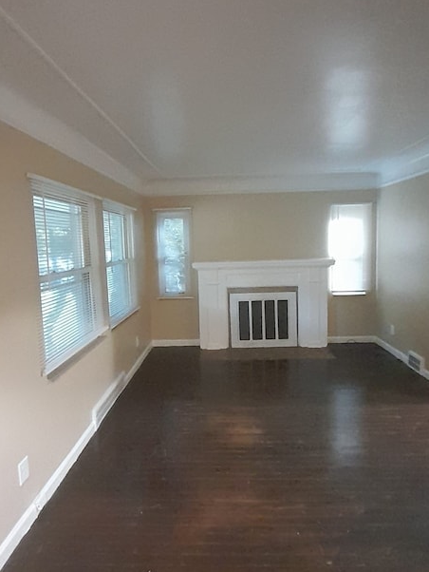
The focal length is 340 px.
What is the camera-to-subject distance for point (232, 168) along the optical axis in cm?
398

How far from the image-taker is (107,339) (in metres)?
3.25

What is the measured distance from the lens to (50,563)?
1.75m

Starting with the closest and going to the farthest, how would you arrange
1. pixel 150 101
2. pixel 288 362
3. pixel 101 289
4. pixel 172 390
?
pixel 150 101 < pixel 101 289 < pixel 172 390 < pixel 288 362

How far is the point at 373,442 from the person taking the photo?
2.62 m

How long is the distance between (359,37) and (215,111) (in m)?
1.01

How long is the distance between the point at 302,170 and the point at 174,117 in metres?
2.39

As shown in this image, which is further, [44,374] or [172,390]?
[172,390]

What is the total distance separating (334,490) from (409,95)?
2.46m

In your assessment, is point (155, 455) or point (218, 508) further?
point (155, 455)

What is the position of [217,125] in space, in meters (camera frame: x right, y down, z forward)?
(0.03, -1.20, 2.45)

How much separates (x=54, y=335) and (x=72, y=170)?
1.25 m

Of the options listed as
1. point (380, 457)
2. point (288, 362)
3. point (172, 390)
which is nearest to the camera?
point (380, 457)

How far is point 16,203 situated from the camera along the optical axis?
1.87 meters

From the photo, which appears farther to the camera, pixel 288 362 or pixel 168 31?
pixel 288 362

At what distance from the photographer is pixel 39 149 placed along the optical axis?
6.91 feet

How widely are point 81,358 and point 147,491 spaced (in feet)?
3.42

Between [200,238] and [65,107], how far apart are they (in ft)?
9.89

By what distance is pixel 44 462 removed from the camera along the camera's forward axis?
7.04 ft

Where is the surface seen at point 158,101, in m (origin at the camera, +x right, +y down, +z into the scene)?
(-0.34, -1.13, 1.99)

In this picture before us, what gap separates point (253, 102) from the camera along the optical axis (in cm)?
202

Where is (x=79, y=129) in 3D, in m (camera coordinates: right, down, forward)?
(-0.99, -1.15, 2.42)

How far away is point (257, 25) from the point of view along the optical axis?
126 cm
